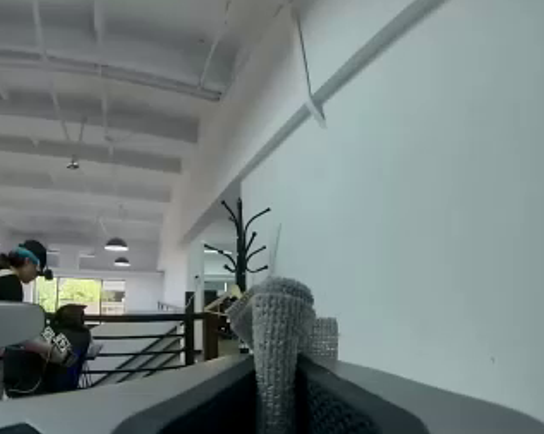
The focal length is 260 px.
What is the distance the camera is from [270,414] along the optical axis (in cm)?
8.3

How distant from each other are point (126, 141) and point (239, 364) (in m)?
4.480

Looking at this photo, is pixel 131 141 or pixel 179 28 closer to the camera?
pixel 179 28

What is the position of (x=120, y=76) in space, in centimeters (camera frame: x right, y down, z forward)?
(-155.5, -147.0, 231.8)

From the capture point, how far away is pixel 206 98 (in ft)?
9.254

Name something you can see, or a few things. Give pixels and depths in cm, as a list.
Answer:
- grey cloth (268, 379): 8.4 cm

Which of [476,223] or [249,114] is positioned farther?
[249,114]

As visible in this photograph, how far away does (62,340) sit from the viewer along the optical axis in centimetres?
131.9

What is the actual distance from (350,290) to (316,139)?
0.753 m

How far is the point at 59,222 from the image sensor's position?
15.486 feet

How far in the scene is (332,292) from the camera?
3.434ft

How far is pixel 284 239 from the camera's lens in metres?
1.443

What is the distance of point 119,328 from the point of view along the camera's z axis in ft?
9.350

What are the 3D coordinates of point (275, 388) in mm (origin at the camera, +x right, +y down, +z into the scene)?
(1, 62, 83)

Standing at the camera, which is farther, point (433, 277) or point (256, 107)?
point (256, 107)

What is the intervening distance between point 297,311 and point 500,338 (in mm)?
722

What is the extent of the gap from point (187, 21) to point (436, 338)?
286.2 centimetres

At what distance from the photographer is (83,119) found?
3045 mm
